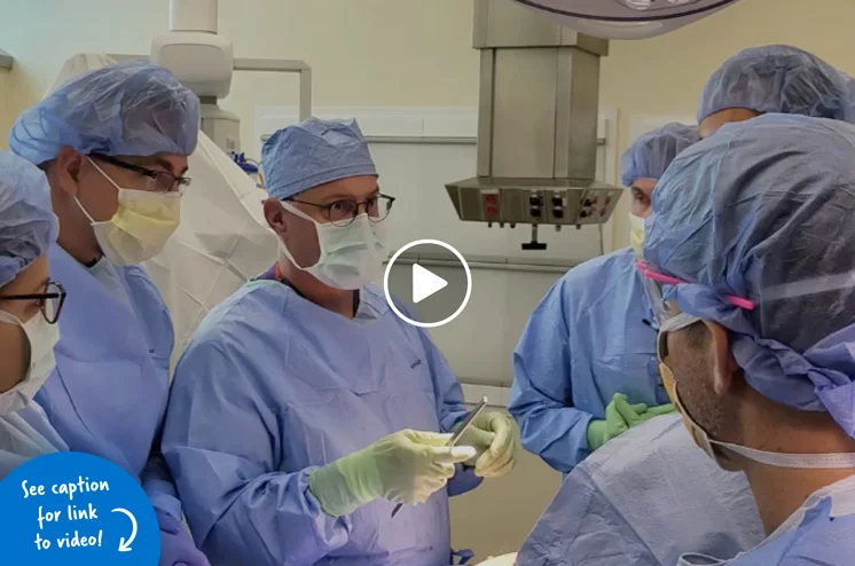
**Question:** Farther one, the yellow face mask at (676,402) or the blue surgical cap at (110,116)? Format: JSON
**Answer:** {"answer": "blue surgical cap"}

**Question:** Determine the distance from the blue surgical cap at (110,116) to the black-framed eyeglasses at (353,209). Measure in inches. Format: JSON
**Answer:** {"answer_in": 15.9}

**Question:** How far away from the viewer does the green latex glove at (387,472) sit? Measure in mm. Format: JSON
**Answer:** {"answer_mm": 1870}

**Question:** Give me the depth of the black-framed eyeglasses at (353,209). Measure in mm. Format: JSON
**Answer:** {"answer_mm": 2157}

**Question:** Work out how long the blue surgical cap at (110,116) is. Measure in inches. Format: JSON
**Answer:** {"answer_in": 10.6}

